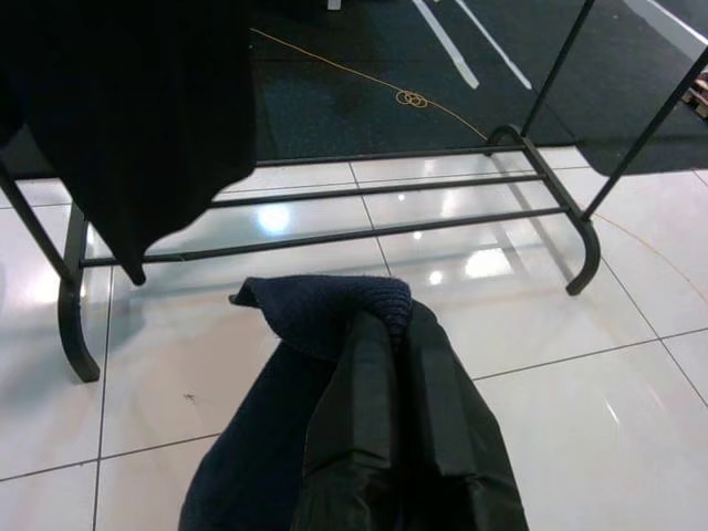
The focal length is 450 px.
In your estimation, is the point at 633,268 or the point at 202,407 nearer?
the point at 202,407

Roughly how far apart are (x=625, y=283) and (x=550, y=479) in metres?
0.52

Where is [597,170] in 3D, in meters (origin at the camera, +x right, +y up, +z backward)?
(0.668, 0.257, -1.251)

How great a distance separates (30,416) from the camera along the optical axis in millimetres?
675

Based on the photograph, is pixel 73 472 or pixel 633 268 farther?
pixel 633 268

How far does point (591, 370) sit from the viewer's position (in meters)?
0.87

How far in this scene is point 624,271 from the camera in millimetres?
1045

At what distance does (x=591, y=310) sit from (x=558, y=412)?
26.4 centimetres

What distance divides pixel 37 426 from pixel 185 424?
213 millimetres

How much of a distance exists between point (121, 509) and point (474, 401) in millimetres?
729

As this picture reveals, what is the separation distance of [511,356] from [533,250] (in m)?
0.29

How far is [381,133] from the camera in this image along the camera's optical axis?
1186mm

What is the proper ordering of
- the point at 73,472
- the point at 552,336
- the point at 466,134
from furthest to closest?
the point at 466,134 > the point at 552,336 > the point at 73,472

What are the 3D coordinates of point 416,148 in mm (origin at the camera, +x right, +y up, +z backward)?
(150, 298, -1172)

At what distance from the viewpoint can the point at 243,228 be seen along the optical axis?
942 millimetres

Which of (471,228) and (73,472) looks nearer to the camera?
(73,472)

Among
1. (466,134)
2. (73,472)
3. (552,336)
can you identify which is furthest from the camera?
(466,134)

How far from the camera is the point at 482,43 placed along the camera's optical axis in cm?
157.2

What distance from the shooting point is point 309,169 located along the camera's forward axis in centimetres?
107.6

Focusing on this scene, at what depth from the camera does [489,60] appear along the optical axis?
1.51 meters

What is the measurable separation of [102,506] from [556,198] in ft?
3.27

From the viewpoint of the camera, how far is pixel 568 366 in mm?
868

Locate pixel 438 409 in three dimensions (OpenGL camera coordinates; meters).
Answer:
(0.012, -0.022, -0.068)
